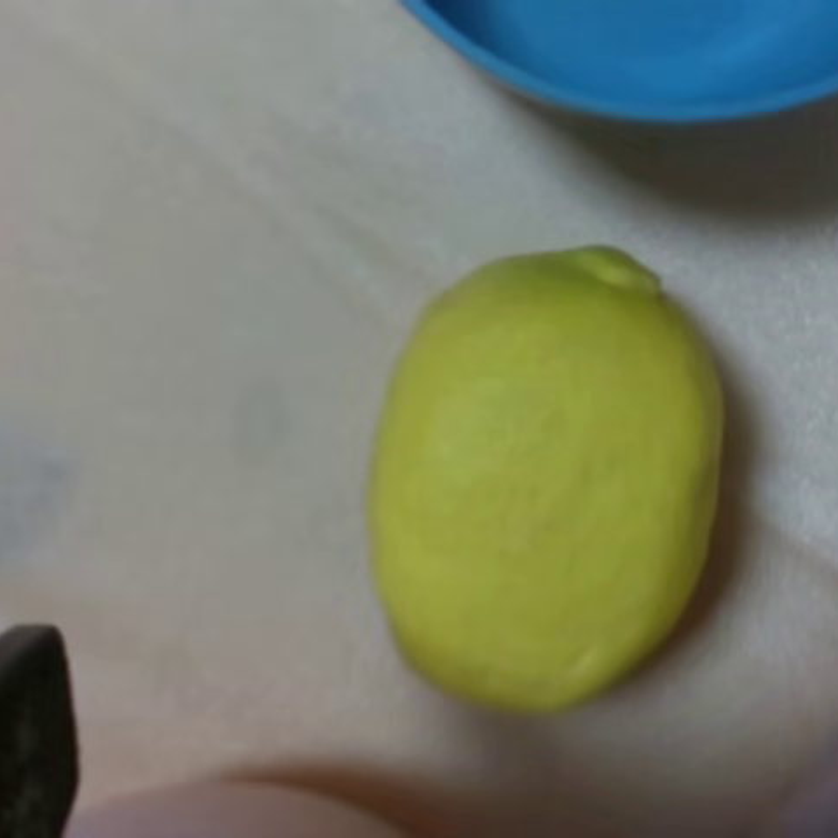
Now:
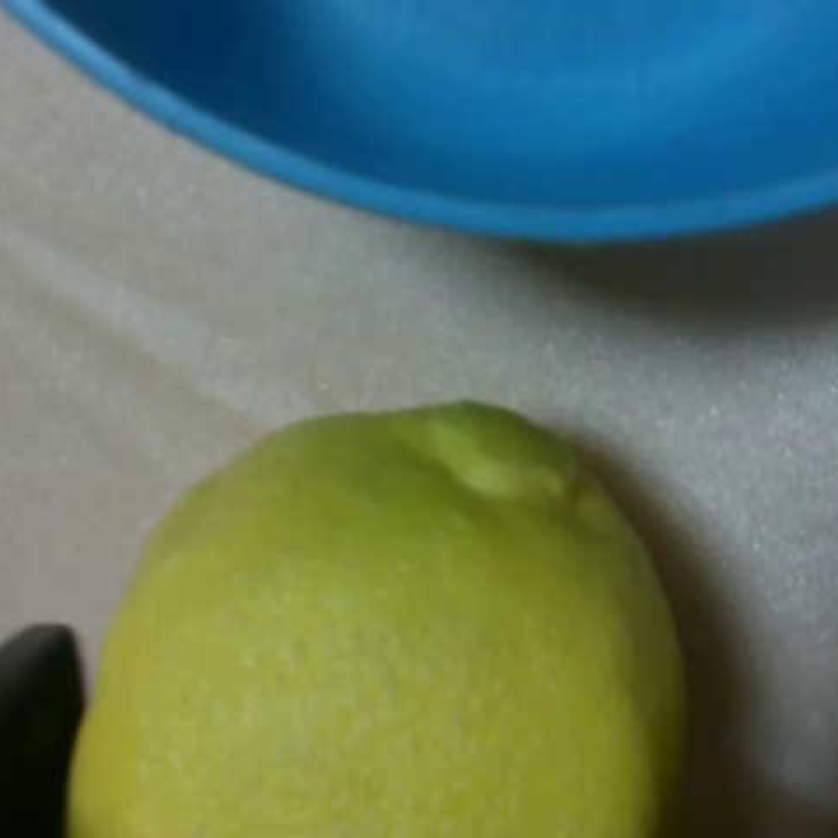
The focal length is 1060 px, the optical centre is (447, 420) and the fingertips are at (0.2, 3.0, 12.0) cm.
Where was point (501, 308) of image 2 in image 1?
[606, 210]
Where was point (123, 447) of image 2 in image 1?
[363, 302]
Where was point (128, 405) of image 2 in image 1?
[367, 273]
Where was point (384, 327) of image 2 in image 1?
[531, 222]
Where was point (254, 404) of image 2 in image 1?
[446, 272]
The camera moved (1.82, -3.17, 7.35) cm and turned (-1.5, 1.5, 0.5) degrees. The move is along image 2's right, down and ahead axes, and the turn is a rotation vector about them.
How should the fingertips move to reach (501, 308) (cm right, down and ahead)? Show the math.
Match in image 1: (606, 210)
Lens distortion: small
Corrected for the turn = (606, 210) rotated by (1.5, -1.5, -0.5) degrees = (577, 181)
Shift in y = 181 - 308 = -127 px
Pixels from centre = 181 - 420 = -239 px
Depth = (focal length * move down - pixels from centre * move ahead) / shift = (1060 * (-3.17) - (-239) * 7.35) / (-127) = (-3360.2 - (-1756.65)) / (-127) = -1603.55 / (-127) = 12.6 cm
Right of the camera = (x - centre x) * depth / focal length = (501 - 447) * 12.6 / 1060 = 0.6 cm
Down from the camera = (y - centre y) * depth / focal length = (308 - 420) * 12.6 / 1060 = -1.3 cm
From the fingertips = (right, down, depth) - fingertips = (0.6, -1.3, 12.6) - (0.2, 3.0, 12.0) = (0.4, -4.3, 0.6) cm
Is that point where the fingertips would close? no
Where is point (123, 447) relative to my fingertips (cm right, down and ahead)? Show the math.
Match in image 1: (363, 302)
Lens distortion: small
Corrected for the turn = (363, 302) rotated by (1.5, -1.5, -0.5) degrees = (334, 274)
Shift in x = 334 - 123 = 211 px
Pixels from centre = 334 - 447 = -113 px
Depth = (focal length * move right - pixels from centre * move ahead) / shift = (1060 * 1.82 - (-113) * 7.35) / 211 = (1929.2 - (-830.55)) / 211 = 2759.75 / 211 = 13.1 cm
Right of the camera = (x - centre x) * depth / focal length = (123 - 447) * 13.1 / 1060 = -4.0 cm
Down from the camera = (y - centre y) * depth / focal length = (447 - 420) * 13.1 / 1060 = 0.3 cm
From the fingertips = (right, down, depth) - fingertips = (-4.0, 0.3, 13.1) - (0.2, 3.0, 12.0) = (-4.2, -2.7, 1.1) cm
Is that point where the fingertips would close? no
